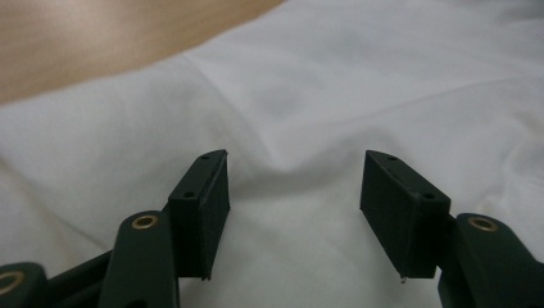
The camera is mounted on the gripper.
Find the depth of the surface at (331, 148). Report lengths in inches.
approximately 5.1 inches
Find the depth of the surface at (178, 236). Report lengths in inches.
approximately 2.8 inches
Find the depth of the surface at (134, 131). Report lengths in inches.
approximately 5.0 inches
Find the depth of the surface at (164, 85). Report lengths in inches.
approximately 5.7 inches
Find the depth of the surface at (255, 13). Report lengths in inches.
approximately 7.1 inches
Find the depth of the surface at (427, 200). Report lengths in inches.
approximately 2.7 inches
